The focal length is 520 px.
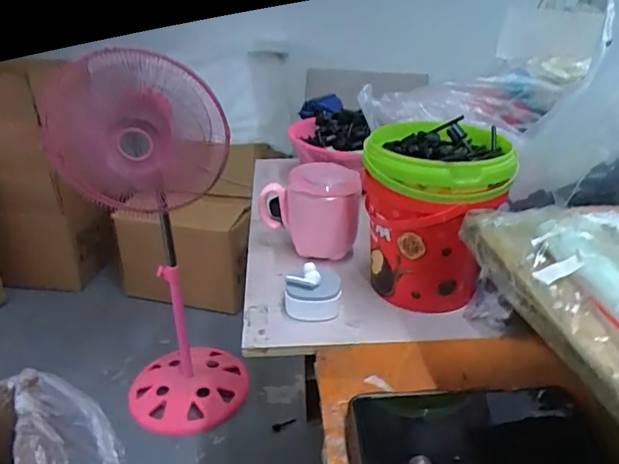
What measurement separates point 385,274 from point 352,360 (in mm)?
100

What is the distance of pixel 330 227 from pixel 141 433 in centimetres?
96.1

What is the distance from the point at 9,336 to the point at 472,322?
163.2cm

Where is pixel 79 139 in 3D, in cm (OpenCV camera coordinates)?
(-46.6, -18.8, 106.1)

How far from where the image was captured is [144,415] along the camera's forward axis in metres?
1.31

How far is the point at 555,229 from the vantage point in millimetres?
314

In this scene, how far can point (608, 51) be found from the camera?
0.49 meters

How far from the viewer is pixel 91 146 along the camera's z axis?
1.03 meters

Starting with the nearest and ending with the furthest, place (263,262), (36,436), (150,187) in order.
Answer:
1. (263,262)
2. (36,436)
3. (150,187)

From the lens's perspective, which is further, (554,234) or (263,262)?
(263,262)

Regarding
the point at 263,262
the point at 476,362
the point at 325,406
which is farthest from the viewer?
the point at 263,262

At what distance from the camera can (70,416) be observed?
0.78 m

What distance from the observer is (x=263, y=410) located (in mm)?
1331

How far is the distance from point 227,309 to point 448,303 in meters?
1.23

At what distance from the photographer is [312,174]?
549mm

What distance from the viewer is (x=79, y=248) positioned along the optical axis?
1808mm

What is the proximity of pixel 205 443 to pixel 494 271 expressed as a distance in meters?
1.09

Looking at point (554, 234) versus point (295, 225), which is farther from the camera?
point (295, 225)

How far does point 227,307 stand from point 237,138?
0.53m

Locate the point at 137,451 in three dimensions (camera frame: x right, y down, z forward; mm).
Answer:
(-405, 516, 1228)

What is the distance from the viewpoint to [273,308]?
50.1 cm

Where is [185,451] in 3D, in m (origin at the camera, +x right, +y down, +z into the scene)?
(-0.290, 0.515, 1.222)

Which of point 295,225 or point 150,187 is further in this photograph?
point 150,187
